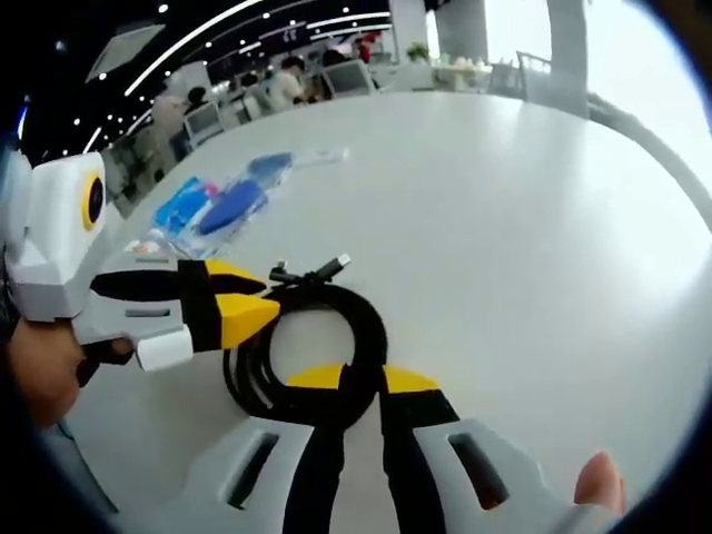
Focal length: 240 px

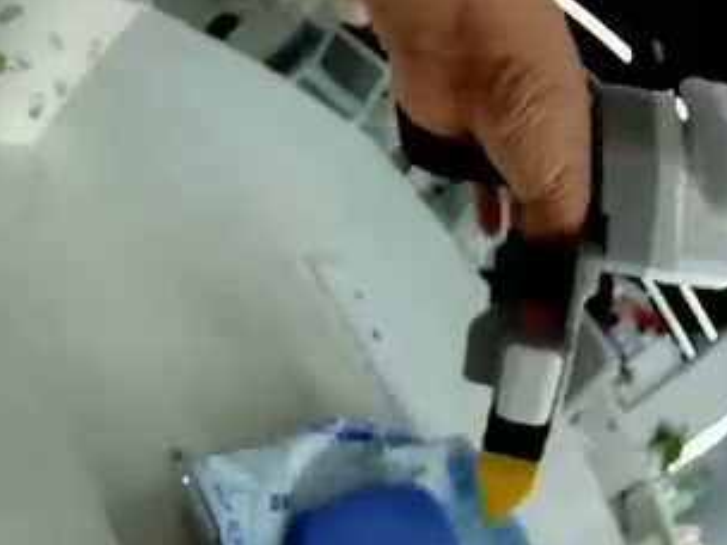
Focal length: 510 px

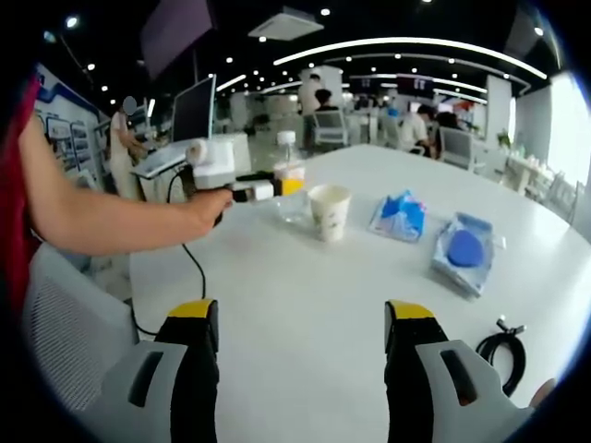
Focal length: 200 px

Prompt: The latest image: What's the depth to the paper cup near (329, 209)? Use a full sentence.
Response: The paper cup near (329, 209) is at a depth of 299 millimetres.

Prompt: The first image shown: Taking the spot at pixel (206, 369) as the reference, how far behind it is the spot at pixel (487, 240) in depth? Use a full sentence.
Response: Seen from the camera, the spot at pixel (487, 240) lies further off than the spot at pixel (206, 369) by about 41 millimetres.

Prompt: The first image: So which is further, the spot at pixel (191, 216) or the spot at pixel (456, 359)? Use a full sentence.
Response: Of the spot at pixel (191, 216) and the spot at pixel (456, 359), the one farther from the camera is the spot at pixel (191, 216).

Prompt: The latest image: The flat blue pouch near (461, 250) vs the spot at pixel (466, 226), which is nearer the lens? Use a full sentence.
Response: Of the flat blue pouch near (461, 250) and the spot at pixel (466, 226), the lower depth value goes to the flat blue pouch near (461, 250).

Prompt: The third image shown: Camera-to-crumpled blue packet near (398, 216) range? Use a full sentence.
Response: The camera's distance to the crumpled blue packet near (398, 216) comes out to 313 millimetres.

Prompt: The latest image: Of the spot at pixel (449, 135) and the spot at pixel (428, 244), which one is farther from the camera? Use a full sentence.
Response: Seen from the camera, of the spot at pixel (428, 244) and the spot at pixel (449, 135) the further one is the spot at pixel (449, 135).

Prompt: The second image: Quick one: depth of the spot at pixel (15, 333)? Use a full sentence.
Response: The spot at pixel (15, 333) lies at roughly 123 millimetres from the camera.

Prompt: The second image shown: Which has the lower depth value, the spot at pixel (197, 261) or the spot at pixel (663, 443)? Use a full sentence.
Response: Measured from the camera, the closer of the spot at pixel (197, 261) and the spot at pixel (663, 443) is the spot at pixel (197, 261).

